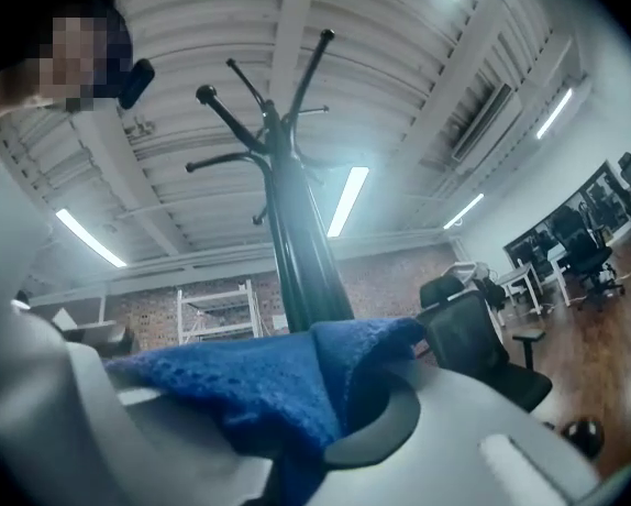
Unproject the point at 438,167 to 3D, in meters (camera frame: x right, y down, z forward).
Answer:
(2.175, -1.552, 2.366)

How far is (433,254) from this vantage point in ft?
13.37

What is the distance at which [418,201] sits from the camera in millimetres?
3201

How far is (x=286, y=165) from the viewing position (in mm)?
190

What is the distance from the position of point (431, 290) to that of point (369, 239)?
230.5 centimetres

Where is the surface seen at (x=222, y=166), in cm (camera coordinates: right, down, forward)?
(-106.7, -99.2, 165.6)

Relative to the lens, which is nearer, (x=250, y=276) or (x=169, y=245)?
(x=169, y=245)

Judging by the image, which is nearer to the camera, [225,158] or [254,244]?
[225,158]

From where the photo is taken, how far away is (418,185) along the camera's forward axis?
272.1 centimetres

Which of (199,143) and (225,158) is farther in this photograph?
(199,143)

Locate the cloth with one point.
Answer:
(253,395)

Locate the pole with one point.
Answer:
[297,256]

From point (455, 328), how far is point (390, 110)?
7.357 feet

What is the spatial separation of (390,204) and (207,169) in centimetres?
312.1

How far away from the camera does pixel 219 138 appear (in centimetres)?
136.9

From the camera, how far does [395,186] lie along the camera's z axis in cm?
226.9

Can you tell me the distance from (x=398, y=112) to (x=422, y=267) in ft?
11.47

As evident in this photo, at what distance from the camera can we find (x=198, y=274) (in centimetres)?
259.5

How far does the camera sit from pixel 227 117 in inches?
5.38
